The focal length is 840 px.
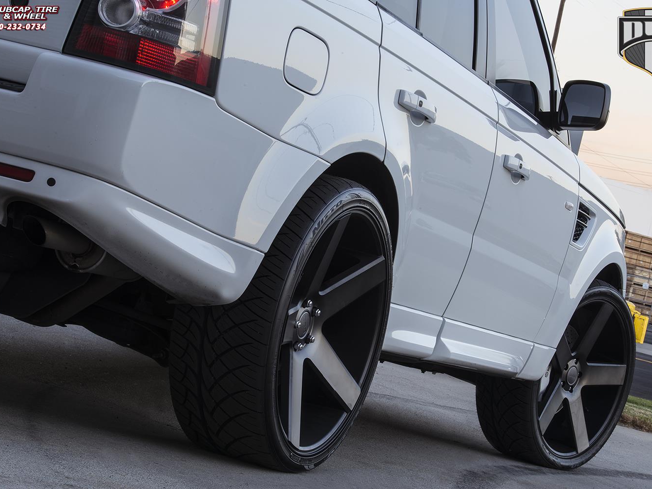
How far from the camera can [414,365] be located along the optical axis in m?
3.56

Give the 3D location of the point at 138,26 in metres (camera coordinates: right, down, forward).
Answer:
(-0.42, -0.49, 1.89)

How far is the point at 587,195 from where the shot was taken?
405 centimetres

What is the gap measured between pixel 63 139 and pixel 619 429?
5198mm

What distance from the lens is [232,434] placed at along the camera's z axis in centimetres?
232

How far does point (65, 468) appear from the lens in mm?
1990

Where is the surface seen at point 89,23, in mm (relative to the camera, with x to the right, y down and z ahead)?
(-537, -502, 1904)

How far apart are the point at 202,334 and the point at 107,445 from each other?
1.40ft

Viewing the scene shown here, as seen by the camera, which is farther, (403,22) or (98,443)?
(403,22)

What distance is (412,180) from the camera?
2.67 meters

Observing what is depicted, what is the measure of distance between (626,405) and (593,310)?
3484 millimetres

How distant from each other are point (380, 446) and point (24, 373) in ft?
4.81

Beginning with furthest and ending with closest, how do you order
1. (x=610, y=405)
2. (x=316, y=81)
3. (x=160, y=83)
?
(x=610, y=405) > (x=316, y=81) > (x=160, y=83)

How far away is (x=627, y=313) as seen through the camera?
4.38 meters

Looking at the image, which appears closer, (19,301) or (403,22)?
(19,301)

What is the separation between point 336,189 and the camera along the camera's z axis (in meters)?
2.37

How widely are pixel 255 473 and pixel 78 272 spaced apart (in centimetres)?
74

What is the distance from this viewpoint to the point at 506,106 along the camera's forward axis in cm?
335

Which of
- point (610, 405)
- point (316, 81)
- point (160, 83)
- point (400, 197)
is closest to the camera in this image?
point (160, 83)

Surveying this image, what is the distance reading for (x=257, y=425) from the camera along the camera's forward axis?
226cm

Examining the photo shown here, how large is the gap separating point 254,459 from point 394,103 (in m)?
1.13

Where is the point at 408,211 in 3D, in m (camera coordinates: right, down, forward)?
(0.27, -0.11, 2.69)

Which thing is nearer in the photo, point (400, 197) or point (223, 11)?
point (223, 11)
